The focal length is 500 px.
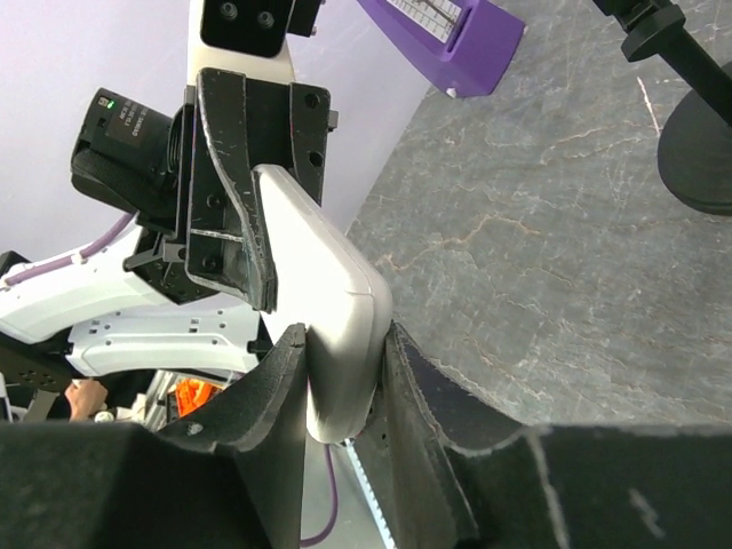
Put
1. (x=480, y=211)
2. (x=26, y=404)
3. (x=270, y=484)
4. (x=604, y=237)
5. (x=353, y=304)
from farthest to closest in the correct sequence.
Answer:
(x=26, y=404)
(x=480, y=211)
(x=604, y=237)
(x=353, y=304)
(x=270, y=484)

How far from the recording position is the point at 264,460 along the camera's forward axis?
0.223 ft

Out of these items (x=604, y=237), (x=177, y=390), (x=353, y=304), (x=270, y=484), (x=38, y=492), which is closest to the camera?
(x=38, y=492)

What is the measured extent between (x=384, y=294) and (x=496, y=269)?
365 mm

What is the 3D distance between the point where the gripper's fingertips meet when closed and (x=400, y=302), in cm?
43.4

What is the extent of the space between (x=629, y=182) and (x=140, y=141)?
0.354 metres

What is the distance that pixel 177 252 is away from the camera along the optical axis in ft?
0.799

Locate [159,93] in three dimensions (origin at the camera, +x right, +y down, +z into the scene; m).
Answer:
(-0.276, -0.242, 0.648)

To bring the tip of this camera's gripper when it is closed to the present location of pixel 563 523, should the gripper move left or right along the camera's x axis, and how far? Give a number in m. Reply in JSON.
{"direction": "right", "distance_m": 0.018}

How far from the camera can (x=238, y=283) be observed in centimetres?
22.5

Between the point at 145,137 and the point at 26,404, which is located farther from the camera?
the point at 26,404

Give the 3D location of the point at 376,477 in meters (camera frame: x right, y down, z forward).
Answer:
(0.010, 0.205, 0.497)

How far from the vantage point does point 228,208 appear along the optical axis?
232 mm

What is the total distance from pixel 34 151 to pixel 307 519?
1.909 feet

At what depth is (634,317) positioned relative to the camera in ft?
1.137

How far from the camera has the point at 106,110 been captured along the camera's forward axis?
0.943 ft

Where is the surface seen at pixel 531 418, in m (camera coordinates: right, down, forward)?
(0.128, 0.111, 0.385)

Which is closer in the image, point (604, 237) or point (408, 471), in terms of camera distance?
point (408, 471)

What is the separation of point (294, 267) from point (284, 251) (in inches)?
0.56

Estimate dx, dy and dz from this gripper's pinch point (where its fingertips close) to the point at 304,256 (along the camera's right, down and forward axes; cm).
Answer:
(-1.3, -2.3, 0.4)

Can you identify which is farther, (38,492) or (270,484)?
(270,484)

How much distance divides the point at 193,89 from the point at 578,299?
0.312 metres

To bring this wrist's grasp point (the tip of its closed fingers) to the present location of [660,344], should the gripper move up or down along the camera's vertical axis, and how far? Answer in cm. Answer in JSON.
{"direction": "down", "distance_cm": 2.8}

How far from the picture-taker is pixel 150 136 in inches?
11.54

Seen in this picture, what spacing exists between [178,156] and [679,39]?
0.282 m

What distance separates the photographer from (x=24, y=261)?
1.527ft

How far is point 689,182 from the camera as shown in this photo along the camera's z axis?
0.332m
